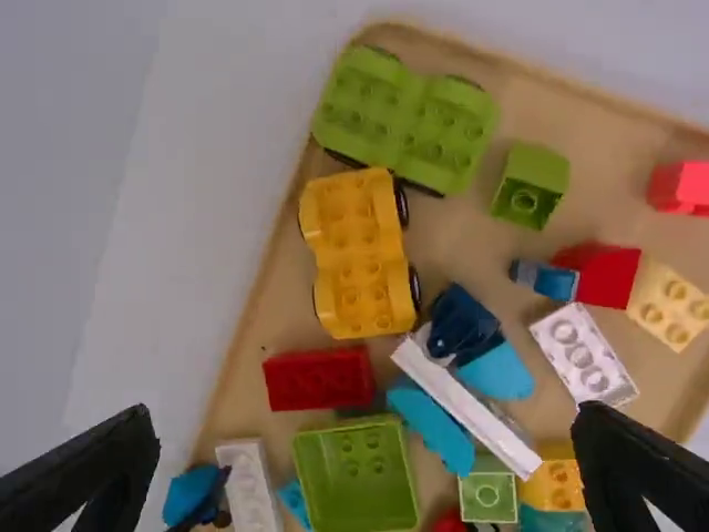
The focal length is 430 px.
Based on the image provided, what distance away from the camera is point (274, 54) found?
27.2 centimetres

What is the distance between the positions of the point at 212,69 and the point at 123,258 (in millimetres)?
147

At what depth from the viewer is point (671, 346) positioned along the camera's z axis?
0.228 metres

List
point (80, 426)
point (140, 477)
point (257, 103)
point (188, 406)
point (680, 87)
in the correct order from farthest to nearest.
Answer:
point (80, 426) → point (188, 406) → point (257, 103) → point (680, 87) → point (140, 477)

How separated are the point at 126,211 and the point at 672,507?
0.333 m

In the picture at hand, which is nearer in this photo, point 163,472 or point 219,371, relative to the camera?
point 219,371

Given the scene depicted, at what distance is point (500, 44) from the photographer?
0.246 m

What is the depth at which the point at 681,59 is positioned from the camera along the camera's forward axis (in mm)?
230

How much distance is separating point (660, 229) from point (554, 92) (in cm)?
9.7

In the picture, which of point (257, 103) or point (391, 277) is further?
point (257, 103)

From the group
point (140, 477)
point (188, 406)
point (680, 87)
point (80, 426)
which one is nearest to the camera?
point (140, 477)

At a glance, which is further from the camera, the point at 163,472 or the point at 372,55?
the point at 163,472

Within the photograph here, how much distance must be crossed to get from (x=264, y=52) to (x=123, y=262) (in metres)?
0.177

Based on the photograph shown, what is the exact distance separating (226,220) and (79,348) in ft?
0.533

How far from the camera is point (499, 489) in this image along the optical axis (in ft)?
0.824

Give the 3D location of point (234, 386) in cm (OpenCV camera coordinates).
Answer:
(-9.0, 8.1, 30.0)

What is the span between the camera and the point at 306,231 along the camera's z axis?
253 mm

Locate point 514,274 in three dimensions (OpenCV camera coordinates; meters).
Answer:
(0.086, 0.002, 0.248)

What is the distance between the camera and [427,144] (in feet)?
0.769

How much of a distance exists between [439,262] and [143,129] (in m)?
0.220

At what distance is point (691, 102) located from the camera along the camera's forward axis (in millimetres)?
231

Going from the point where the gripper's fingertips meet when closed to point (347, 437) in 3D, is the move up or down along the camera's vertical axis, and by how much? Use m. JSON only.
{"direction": "down", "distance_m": 0.067}

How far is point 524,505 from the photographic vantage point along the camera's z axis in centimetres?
26.5

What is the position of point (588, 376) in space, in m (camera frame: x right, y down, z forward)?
(0.127, 0.060, 0.243)

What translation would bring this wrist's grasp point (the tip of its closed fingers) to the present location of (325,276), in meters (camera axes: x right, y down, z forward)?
(-0.024, -0.031, 0.163)

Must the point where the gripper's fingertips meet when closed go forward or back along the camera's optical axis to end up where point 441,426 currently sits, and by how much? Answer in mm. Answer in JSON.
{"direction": "forward", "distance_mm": 145}

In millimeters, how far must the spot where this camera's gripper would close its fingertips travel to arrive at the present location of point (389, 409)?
178
